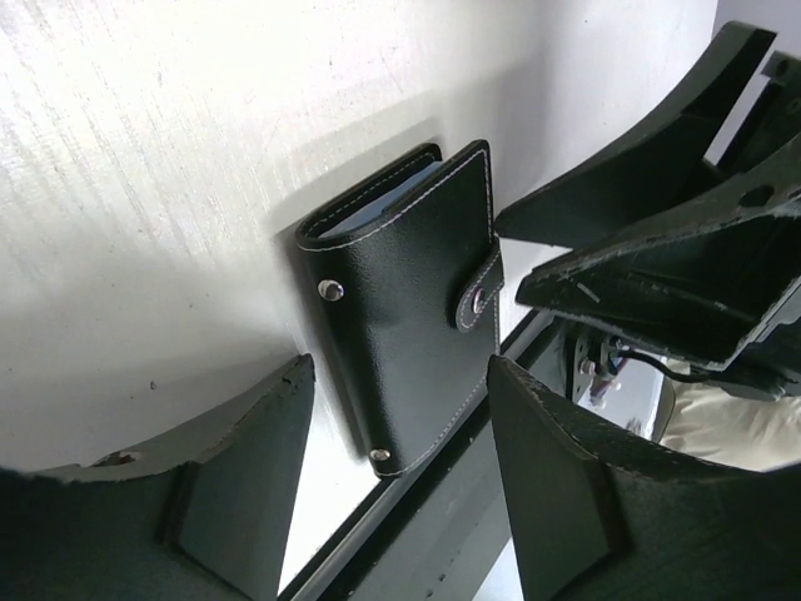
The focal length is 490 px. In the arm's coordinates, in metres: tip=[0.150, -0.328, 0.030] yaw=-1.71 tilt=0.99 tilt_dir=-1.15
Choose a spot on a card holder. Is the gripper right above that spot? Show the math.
Card holder: at (402, 253)
Where the gripper would land: (382, 358)
Offset right in the image ≈ 0.009 m
Offset up in the image ≈ 0.033 m
Image right, in the arm's axes = (cos(yaw), sin(yaw)) = (cos(-1.71), sin(-1.71)) = (-0.139, -0.990)
Image up, in the arm's axes = (-sin(yaw), cos(yaw)) = (0.990, -0.139)
Move = offset right · image right + offset up · image up = 0.009 · (-0.139, -0.990) + 0.033 · (0.990, -0.139) = (0.031, -0.013) m
Goal = tip + move = (0.150, -0.328) + (0.031, -0.013) = (0.181, -0.341) m
Length of the move = √(0.031² + (-0.013)²) = 0.034 m
Lined up (within 0.02 m)? 0.034 ≥ 0.02, so no
